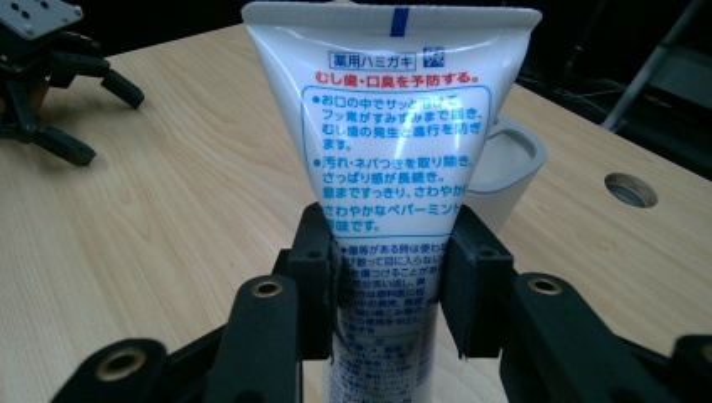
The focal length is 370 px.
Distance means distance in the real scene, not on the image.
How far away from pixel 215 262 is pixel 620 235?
35.0cm

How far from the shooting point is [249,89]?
17.43 inches

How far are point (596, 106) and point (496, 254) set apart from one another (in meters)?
2.080

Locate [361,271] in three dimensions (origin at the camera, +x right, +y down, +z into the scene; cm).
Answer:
(0.2, 1.6, 8.5)

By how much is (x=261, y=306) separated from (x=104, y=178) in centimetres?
34.2

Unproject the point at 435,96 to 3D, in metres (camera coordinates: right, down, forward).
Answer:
(0.017, -0.022, 0.076)

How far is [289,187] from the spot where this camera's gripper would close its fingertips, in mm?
237

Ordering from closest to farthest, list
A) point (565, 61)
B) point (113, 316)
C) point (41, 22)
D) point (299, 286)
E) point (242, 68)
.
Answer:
point (299, 286), point (113, 316), point (41, 22), point (242, 68), point (565, 61)

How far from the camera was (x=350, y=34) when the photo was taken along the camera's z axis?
0.073 meters

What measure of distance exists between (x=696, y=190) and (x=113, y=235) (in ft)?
1.819

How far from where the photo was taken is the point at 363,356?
92mm

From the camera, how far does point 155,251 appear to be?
28.2 cm

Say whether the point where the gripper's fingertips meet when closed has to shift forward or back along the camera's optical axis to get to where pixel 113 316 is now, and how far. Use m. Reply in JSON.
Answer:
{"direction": "forward", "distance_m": 0.133}

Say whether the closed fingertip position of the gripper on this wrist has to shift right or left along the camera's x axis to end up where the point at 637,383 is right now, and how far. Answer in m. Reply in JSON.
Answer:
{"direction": "right", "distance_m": 0.028}

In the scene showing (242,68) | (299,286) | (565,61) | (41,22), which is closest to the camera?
(299,286)

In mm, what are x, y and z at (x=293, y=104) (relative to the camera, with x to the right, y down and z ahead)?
(-13, -20, 77)

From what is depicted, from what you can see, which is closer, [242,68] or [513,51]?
[513,51]

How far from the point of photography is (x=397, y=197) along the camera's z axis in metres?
0.080

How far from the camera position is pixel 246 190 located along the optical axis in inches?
13.06

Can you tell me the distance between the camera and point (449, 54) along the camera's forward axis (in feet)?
0.245

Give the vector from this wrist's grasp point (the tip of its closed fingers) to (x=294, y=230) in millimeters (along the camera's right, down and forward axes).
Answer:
(-59, 18, 192)

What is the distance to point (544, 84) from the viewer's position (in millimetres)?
1860

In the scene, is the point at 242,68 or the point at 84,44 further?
the point at 242,68

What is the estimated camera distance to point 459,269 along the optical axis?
0.260ft

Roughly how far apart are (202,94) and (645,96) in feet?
7.114

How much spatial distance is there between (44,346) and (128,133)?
0.220 metres

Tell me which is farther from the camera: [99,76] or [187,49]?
[187,49]
